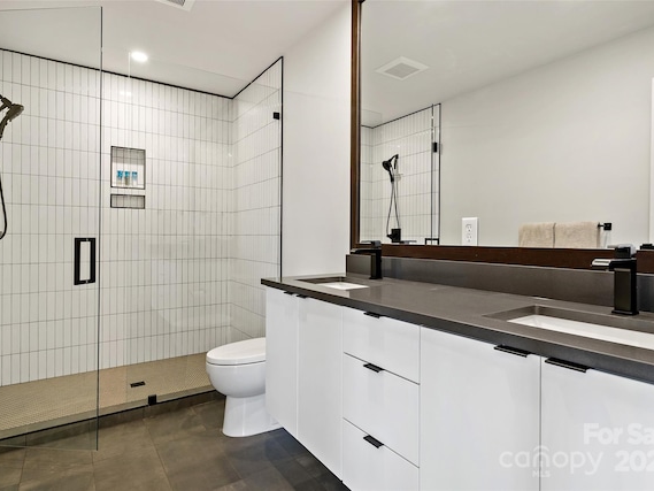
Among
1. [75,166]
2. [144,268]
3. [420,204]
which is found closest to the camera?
[420,204]

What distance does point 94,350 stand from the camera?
2.40m

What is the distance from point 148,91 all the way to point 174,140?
1.31 feet

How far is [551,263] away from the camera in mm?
1408

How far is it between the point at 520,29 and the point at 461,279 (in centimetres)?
101

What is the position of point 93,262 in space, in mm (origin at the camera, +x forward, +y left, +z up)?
(2278, 1323, -98)

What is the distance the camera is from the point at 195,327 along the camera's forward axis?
2.92m

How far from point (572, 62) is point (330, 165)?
4.61 feet

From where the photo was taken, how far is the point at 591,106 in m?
1.29

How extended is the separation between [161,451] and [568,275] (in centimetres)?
211

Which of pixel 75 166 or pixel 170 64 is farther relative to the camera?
pixel 170 64

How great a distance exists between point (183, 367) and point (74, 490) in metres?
1.09

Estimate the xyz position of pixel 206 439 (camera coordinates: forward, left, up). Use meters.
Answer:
(2.23, 0.67, -1.08)

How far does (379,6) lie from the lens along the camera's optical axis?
212 centimetres

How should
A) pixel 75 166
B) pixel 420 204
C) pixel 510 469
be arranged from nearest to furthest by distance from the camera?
pixel 510 469, pixel 420 204, pixel 75 166

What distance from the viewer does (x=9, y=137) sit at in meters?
2.07

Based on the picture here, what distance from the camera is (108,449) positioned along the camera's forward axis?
2.16 meters

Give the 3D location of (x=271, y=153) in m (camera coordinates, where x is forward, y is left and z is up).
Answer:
(3.02, 0.42, 0.70)

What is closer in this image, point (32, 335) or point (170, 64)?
point (32, 335)

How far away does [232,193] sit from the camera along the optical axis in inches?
119

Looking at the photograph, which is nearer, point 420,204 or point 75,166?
point 420,204

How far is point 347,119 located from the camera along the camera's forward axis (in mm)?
2334

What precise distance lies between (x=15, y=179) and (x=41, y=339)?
917mm
